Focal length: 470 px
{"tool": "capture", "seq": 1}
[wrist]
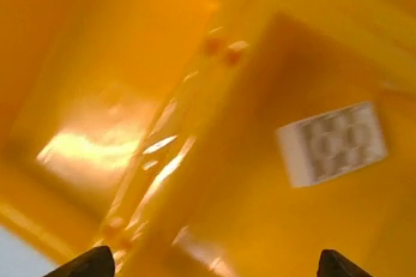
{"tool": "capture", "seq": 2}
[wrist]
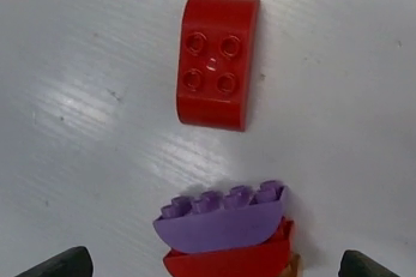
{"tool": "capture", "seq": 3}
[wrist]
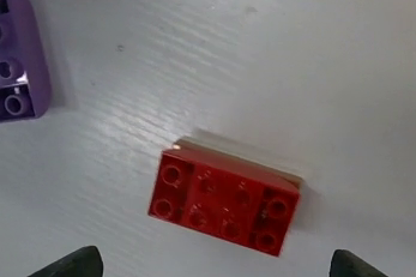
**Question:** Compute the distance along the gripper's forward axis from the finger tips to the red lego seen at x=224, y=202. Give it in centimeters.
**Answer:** 5.0 cm.

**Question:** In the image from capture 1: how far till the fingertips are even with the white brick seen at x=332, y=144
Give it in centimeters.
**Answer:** 8.8 cm.

